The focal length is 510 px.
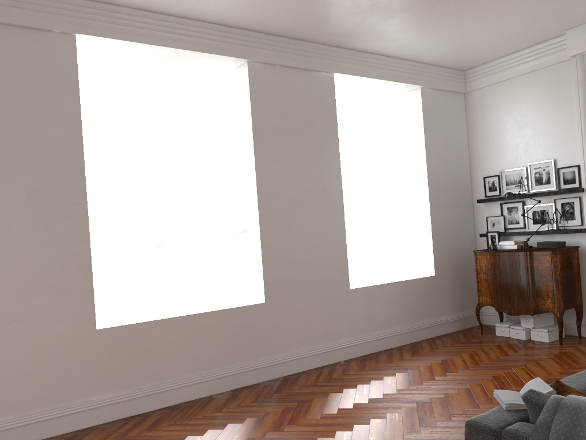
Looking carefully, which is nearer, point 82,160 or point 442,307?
point 82,160

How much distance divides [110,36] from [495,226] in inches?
229

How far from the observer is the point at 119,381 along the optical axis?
4.86 metres

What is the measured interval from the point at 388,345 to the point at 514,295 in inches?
70.6

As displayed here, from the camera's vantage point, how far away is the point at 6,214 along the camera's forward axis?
4.39m

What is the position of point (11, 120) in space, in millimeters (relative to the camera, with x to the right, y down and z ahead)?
(-2471, -973, 4448)

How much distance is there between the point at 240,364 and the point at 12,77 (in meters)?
3.58

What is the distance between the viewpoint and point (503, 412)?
2565 millimetres

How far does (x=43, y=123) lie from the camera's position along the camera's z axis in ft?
15.1

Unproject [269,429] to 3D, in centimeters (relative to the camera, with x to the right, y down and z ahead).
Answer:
(-20, 168, 428)

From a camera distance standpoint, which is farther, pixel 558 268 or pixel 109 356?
pixel 558 268

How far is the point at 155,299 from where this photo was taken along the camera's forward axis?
19022 millimetres

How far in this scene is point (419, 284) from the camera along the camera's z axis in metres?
7.24

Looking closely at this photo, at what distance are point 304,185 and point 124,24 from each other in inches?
103

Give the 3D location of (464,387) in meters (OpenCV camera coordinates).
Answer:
(1.70, 1.54, 5.00)

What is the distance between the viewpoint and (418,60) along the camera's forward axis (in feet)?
24.0

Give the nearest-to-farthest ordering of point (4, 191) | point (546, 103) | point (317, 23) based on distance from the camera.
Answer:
point (4, 191), point (317, 23), point (546, 103)

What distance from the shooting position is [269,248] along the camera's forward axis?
5.87m

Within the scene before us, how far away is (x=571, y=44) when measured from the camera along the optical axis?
6495 millimetres

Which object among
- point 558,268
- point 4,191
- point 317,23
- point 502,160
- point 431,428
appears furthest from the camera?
point 502,160

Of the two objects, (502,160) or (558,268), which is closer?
(558,268)

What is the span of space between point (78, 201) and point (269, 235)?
2107mm

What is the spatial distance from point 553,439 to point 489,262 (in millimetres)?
5202
